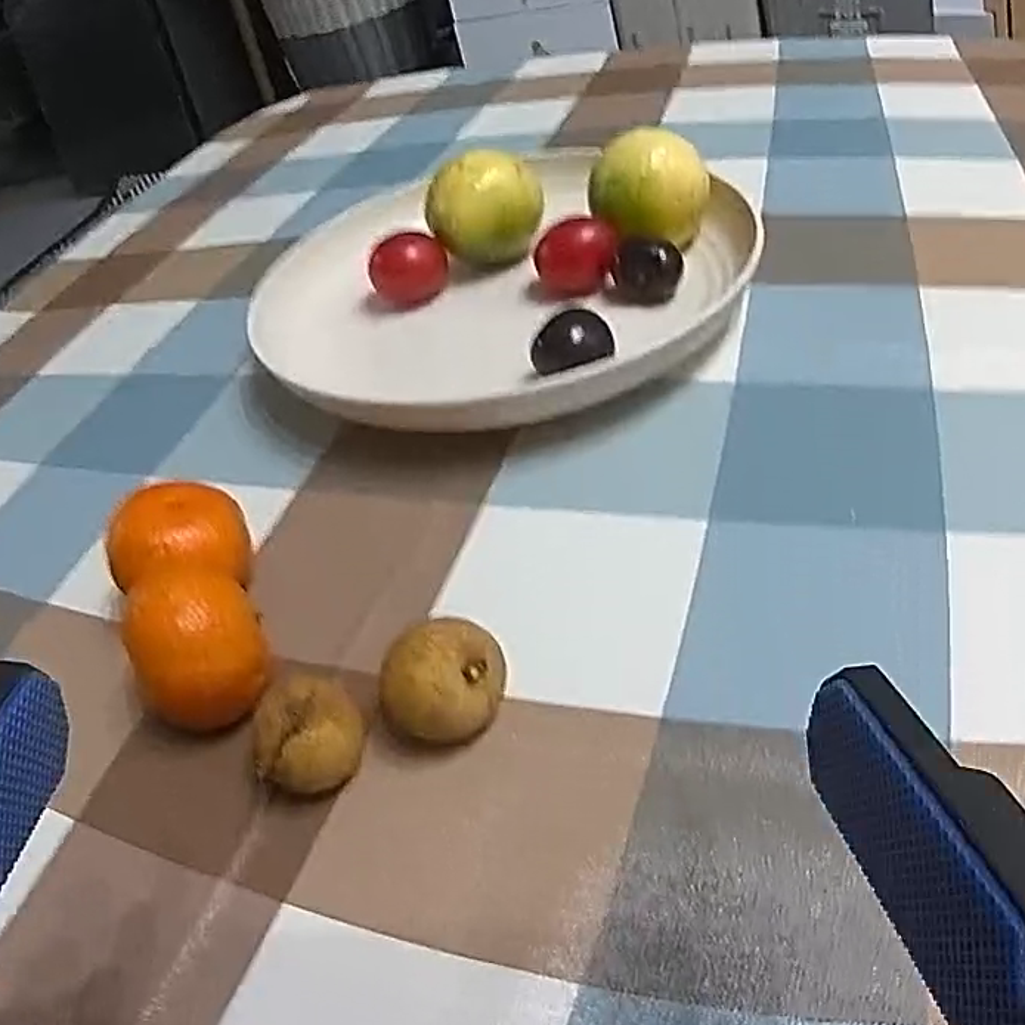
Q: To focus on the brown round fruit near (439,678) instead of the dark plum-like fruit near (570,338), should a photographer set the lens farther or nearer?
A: nearer
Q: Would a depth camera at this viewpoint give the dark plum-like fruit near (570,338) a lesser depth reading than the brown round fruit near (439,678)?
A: no
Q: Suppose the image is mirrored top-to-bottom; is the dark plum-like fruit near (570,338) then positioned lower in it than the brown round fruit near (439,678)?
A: yes
